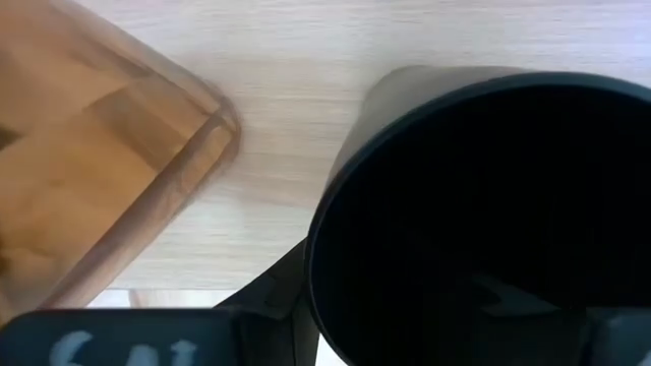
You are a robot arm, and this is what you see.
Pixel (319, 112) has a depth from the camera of 17.7 cm.
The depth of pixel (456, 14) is 16.8 cm.
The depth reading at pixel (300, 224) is 19.0 cm.
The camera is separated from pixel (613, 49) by 17.2 cm.
